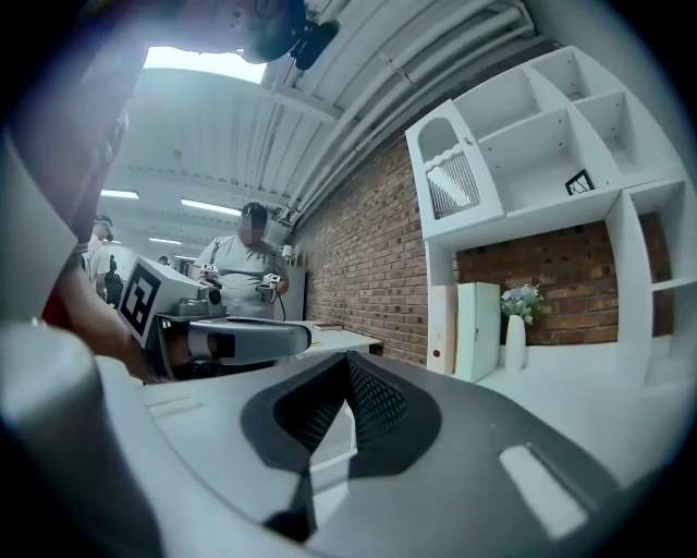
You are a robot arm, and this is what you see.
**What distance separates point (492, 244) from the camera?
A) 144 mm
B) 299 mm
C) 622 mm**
C)

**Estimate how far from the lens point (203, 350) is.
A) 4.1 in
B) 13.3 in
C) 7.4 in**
A)

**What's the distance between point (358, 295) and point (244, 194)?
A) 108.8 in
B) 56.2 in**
A)

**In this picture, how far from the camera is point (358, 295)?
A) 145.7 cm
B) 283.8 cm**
A)

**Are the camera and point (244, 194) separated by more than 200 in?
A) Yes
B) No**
B)

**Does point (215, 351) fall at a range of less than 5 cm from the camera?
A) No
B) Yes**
A)

